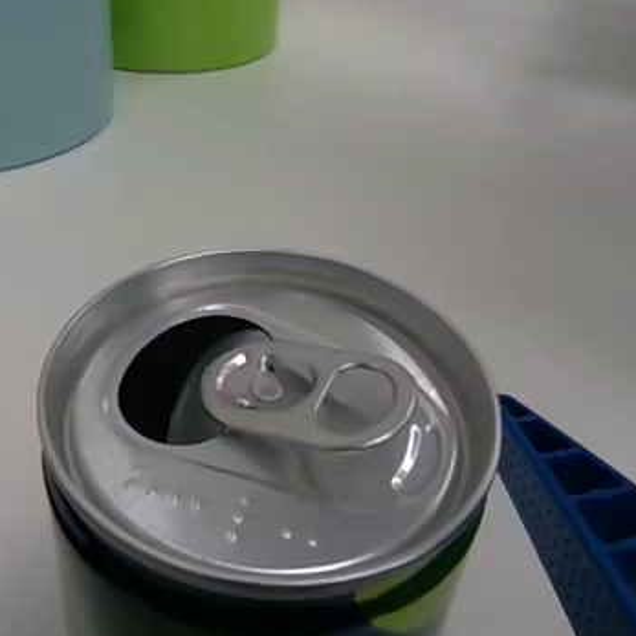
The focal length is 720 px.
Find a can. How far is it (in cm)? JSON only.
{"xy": [323, 479], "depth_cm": 7.5}
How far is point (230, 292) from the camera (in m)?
0.102
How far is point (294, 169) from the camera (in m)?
0.350
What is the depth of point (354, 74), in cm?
46.7
